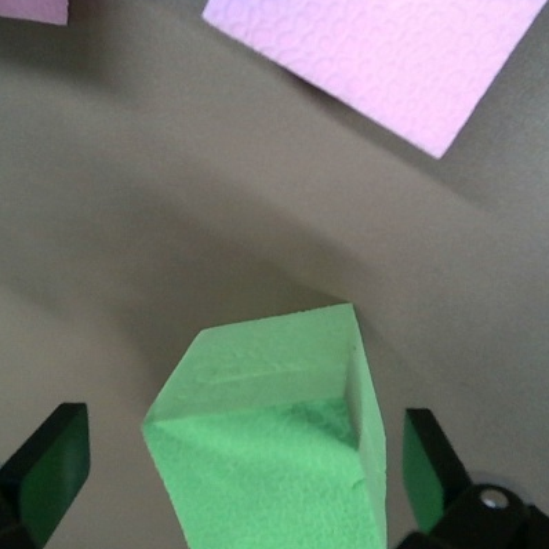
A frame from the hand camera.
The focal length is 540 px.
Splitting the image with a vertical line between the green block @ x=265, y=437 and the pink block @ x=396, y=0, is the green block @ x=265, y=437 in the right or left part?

left

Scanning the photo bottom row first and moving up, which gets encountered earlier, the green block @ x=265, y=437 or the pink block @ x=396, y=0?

the green block

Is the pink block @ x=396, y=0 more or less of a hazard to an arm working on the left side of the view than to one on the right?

less

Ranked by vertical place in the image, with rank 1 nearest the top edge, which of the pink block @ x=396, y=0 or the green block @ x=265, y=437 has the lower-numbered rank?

the pink block

